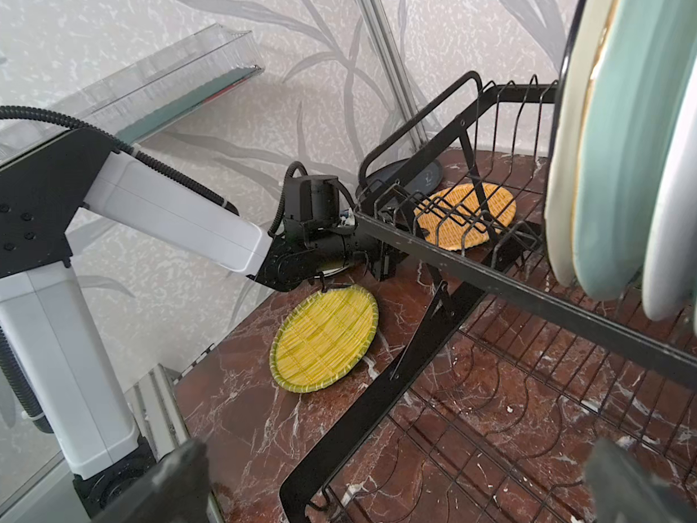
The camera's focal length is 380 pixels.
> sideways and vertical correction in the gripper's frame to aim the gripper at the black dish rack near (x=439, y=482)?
right: 43 mm; down: 291 mm
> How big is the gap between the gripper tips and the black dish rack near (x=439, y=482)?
345 mm
